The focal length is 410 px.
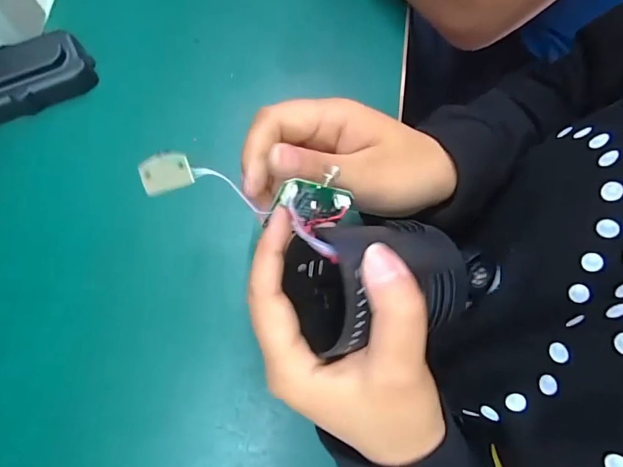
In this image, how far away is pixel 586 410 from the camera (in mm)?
174

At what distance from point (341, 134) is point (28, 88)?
0.252m

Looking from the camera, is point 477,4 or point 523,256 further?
point 477,4

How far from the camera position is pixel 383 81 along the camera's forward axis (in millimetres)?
424

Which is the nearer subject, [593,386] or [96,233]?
[593,386]

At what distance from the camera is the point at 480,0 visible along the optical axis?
32.2 cm

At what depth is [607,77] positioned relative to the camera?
0.271m

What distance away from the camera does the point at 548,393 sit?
191mm

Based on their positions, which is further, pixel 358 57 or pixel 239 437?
pixel 358 57

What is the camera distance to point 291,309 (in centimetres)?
18.0

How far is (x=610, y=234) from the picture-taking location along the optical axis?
196mm

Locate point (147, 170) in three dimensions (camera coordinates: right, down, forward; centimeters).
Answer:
(-7.7, -2.9, 19.1)

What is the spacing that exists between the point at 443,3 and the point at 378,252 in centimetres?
26.9

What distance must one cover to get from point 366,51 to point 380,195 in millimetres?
268

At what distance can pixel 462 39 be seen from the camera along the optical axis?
36.0 cm

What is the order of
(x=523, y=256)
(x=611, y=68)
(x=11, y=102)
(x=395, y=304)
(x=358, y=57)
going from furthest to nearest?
(x=358, y=57), (x=11, y=102), (x=611, y=68), (x=523, y=256), (x=395, y=304)

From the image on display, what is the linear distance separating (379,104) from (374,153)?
9.84 inches

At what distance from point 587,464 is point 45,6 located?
474 mm

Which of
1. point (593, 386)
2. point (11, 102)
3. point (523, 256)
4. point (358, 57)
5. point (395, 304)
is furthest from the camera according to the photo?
point (358, 57)

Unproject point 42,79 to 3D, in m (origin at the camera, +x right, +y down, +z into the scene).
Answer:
(-0.203, -0.116, 0.301)

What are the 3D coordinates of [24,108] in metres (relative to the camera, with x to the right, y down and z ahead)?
(-0.221, -0.096, 0.307)

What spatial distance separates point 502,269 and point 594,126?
3.42 inches

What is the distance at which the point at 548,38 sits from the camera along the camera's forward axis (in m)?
0.510
